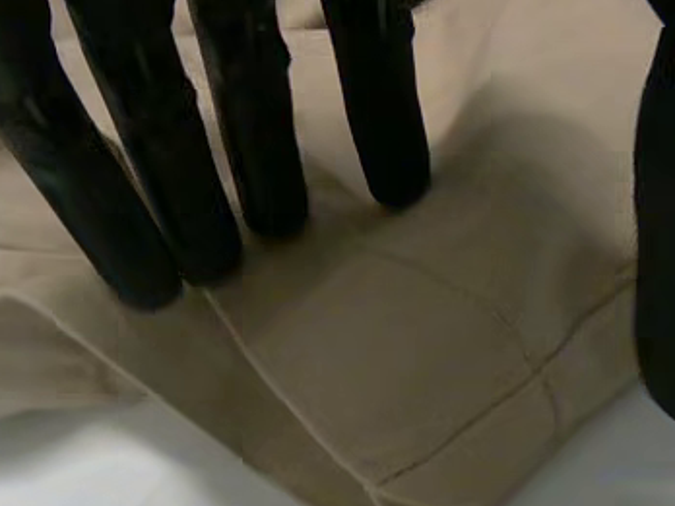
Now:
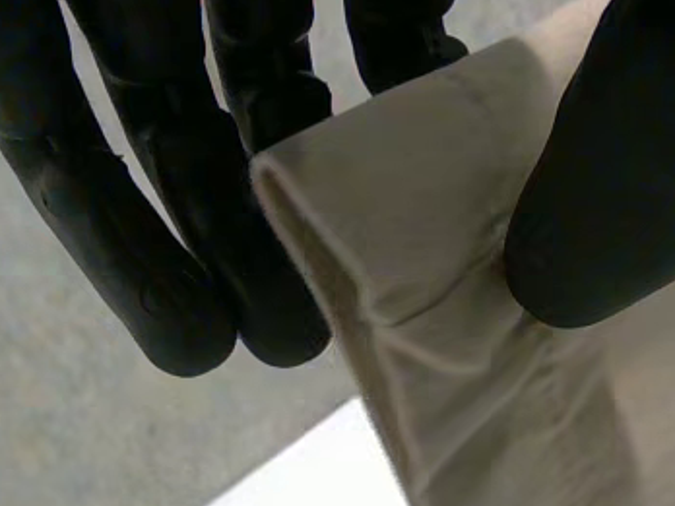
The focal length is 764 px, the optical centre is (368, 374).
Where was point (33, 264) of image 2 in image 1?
out of view
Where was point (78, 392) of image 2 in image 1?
out of view
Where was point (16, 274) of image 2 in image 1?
out of view
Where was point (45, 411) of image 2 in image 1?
out of view
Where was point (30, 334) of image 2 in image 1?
out of view
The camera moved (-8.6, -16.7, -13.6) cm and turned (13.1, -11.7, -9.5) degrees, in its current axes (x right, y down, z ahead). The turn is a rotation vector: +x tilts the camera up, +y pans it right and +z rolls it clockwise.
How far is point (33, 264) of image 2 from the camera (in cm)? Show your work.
In image 1: out of view, so can't triangulate
Depth by eye ≈ 62.6 cm
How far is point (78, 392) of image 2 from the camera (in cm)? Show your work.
In image 1: out of view, so can't triangulate
Depth by eye ≈ 66.7 cm
